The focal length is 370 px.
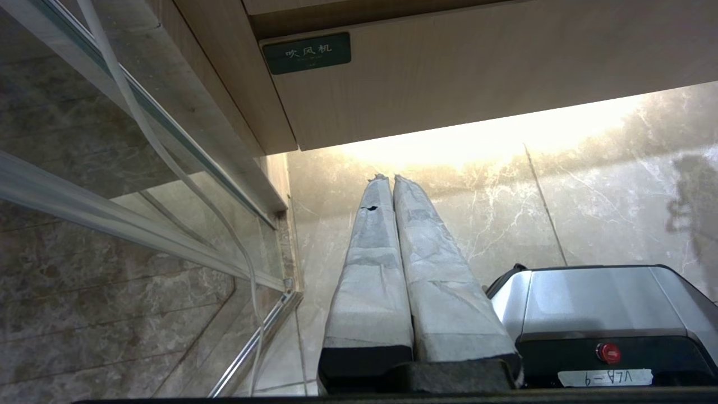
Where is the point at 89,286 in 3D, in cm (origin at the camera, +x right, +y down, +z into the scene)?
(-47.4, 13.9, 62.2)

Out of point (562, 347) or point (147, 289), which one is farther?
point (147, 289)

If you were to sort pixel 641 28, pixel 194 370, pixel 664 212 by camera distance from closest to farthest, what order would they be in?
pixel 641 28 < pixel 194 370 < pixel 664 212

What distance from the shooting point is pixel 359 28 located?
1.195ft

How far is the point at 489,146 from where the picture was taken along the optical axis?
2.844 ft

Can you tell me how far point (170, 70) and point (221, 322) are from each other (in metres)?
0.461

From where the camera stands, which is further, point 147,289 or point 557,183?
point 557,183

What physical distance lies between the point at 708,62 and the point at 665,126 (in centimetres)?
32.5

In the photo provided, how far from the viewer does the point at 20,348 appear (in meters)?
0.584

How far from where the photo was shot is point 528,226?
80.8 centimetres

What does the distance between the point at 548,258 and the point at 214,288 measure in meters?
0.689

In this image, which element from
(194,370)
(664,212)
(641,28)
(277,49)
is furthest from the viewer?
(664,212)

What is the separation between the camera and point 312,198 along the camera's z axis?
2.576ft

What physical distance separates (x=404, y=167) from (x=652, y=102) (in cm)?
66.4

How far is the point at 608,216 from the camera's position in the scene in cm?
81.4

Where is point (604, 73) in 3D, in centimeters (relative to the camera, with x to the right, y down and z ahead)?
(38.7, -21.2, 56.8)

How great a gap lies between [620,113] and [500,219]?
0.434 meters

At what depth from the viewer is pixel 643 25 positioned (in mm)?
459

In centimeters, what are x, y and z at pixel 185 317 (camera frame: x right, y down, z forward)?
(-30.1, 19.0, 61.4)

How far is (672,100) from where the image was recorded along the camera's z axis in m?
0.911

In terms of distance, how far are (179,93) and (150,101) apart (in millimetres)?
50

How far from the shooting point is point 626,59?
53.6cm

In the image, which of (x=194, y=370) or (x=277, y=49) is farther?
(x=194, y=370)
